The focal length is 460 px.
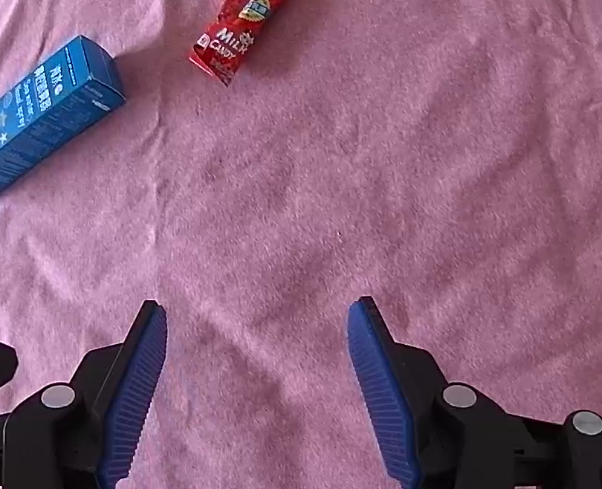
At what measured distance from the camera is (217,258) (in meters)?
0.274

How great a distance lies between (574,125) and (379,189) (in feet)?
0.438

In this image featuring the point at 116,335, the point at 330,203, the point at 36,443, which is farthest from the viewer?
the point at 116,335

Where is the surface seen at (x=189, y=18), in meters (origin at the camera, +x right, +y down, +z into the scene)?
(-0.081, -0.168, 0.302)

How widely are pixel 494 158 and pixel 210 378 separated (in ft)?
0.698

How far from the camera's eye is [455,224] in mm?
247

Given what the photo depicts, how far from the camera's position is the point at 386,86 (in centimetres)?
26.4

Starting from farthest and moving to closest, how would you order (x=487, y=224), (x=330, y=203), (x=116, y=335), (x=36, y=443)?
(x=116, y=335), (x=330, y=203), (x=487, y=224), (x=36, y=443)

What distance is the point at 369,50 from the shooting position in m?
0.269

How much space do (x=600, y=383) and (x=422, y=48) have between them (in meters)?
0.232

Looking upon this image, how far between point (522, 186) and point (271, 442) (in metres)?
0.208

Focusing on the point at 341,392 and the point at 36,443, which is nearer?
the point at 36,443

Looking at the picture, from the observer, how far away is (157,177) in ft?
0.955

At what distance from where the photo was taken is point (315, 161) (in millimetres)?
270

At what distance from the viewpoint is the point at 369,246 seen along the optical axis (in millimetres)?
256

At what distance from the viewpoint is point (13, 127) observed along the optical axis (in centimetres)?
27.9

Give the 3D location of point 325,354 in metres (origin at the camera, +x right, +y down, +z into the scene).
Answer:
(0.014, 0.062, 0.255)

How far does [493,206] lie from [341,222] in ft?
0.291

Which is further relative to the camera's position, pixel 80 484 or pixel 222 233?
pixel 222 233

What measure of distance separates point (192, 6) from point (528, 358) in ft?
1.081

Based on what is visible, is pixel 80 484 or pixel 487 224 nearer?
pixel 80 484

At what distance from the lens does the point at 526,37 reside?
0.249m

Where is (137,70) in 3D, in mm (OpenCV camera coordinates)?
(-121, -129, 306)
